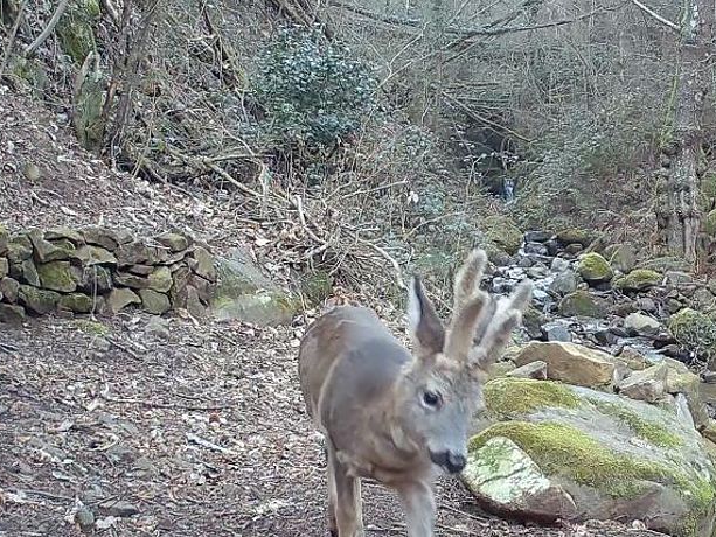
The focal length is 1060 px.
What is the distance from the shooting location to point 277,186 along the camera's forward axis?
1225 centimetres

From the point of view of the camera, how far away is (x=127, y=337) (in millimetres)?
8308

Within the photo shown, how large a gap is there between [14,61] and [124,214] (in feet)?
8.27

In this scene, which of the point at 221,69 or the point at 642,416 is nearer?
the point at 642,416

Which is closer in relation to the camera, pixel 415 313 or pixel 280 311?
pixel 415 313

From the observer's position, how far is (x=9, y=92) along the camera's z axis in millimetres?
11256

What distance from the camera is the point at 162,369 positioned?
26.0ft

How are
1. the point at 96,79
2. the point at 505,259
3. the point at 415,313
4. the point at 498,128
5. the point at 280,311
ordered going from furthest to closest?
the point at 498,128 → the point at 505,259 → the point at 96,79 → the point at 280,311 → the point at 415,313

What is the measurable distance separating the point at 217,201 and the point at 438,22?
36.9 feet

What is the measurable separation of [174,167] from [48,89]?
161 centimetres

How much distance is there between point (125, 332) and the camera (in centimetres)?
842

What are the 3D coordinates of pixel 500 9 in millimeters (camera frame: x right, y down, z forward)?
(3290, -5975, 24393)

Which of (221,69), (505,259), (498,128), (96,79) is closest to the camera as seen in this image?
(96,79)

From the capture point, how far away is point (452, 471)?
357cm

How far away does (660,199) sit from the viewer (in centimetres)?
1938

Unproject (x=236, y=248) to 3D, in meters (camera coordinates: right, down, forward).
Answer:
(-1.20, -0.20, 10.54)

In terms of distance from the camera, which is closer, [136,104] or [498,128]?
[136,104]

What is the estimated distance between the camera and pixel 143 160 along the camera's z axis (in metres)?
11.7

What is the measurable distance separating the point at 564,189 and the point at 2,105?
14.8 m

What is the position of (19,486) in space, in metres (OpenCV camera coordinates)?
(-1.69, 1.09, 5.36)

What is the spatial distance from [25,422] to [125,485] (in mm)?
908

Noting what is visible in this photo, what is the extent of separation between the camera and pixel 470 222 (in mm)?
14958

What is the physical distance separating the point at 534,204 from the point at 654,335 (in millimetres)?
9032
